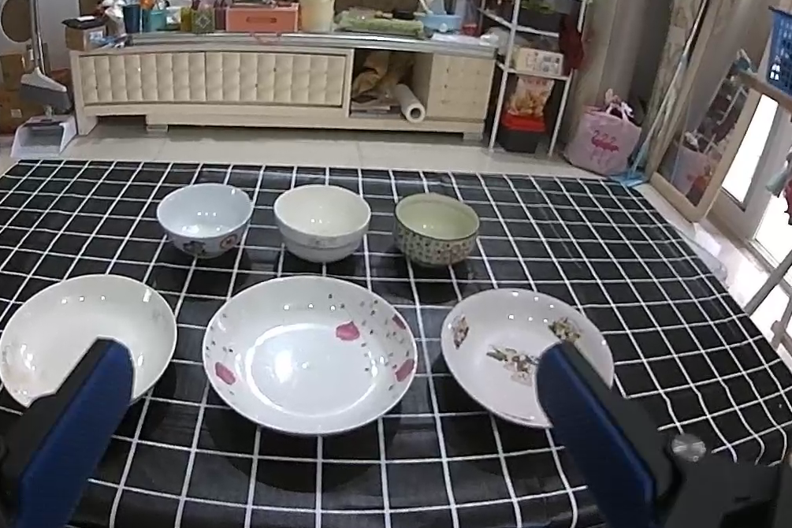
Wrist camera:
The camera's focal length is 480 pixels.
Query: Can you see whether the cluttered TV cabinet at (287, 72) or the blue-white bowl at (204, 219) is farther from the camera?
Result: the cluttered TV cabinet
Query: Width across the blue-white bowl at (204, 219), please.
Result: 4.4 in
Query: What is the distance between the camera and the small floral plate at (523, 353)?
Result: 17.7 in
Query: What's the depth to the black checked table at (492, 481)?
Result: 13.0 in
